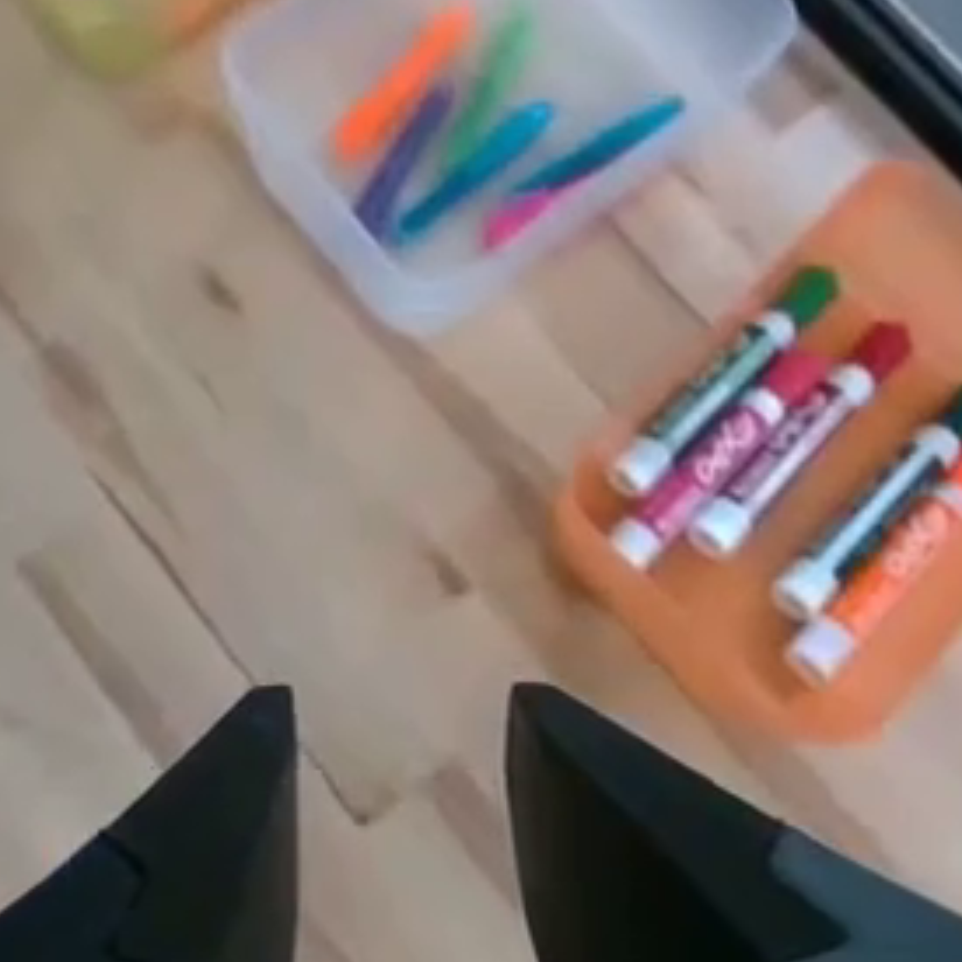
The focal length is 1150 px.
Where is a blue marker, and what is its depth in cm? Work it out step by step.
Pixel: (512, 138)
Edge pixels: (403, 239), (548, 102)
Span in the image = √((548 − 403)² + (239 − 102)²) = 199 px
Real span ≈ 8.6 cm
Depth = focal length × real span ÷ span in the image = 1150 × 8.6 ÷ 199 = 49.7 cm
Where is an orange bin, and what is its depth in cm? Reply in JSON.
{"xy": [932, 267], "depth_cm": 42.9}
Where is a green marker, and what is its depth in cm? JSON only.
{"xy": [505, 54], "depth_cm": 48.0}
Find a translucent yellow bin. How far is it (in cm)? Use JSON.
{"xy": [124, 19], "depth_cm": 44.5}
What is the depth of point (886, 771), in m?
0.415
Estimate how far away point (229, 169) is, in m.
0.467
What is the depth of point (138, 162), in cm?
46.8
